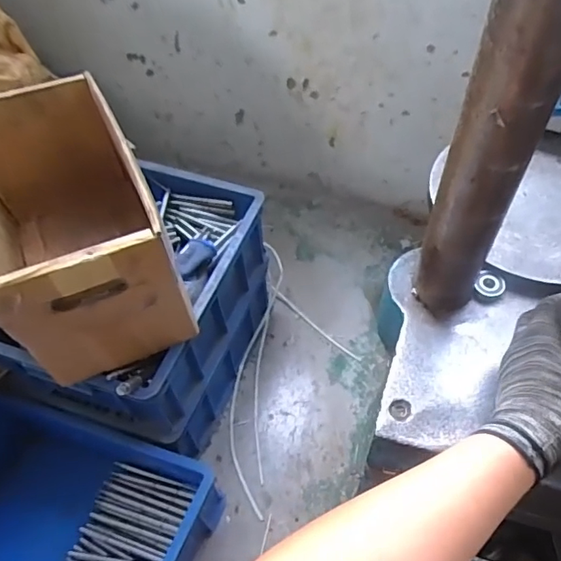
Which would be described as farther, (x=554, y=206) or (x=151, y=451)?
(x=151, y=451)

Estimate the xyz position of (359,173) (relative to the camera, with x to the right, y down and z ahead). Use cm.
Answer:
(19.1, -24.4, 121.0)

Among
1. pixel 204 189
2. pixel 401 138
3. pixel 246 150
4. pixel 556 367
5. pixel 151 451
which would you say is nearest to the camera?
pixel 556 367

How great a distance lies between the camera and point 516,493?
12.87 inches

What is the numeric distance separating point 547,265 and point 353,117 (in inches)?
26.12

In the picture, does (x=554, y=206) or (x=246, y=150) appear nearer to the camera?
(x=554, y=206)

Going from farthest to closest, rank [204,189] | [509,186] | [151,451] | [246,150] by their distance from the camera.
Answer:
[246,150]
[204,189]
[151,451]
[509,186]

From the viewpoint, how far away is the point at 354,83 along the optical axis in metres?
1.04

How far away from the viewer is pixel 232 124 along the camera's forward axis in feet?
4.02

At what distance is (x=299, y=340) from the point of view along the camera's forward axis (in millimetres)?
1013

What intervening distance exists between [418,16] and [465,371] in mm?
676

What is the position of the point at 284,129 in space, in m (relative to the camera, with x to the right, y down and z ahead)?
(0.018, -0.326, 1.183)

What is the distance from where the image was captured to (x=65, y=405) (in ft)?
2.68

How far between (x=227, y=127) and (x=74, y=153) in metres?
0.50

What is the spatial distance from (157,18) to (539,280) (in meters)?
0.92

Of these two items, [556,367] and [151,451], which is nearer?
[556,367]

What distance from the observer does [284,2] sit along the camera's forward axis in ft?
3.22

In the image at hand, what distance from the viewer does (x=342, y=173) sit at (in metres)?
1.22

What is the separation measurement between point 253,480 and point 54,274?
1.636ft

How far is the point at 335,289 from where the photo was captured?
3.580 feet

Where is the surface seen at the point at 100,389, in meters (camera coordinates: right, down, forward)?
(-0.239, 0.150, 0.701)

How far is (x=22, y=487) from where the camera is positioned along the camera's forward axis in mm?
821

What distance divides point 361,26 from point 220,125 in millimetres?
407
